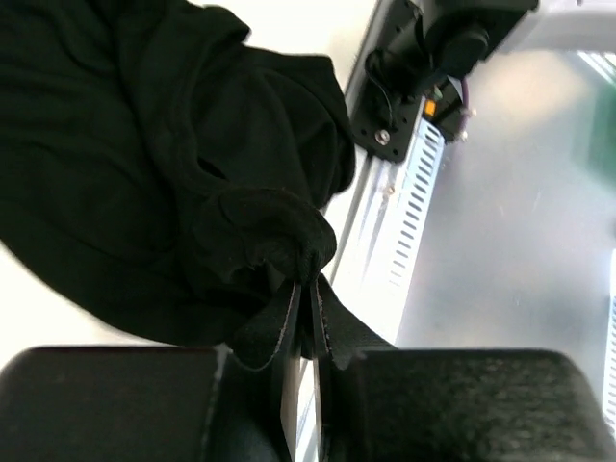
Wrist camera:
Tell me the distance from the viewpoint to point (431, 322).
15.1 inches
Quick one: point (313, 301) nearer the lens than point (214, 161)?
Yes
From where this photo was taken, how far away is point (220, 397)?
1.5 inches
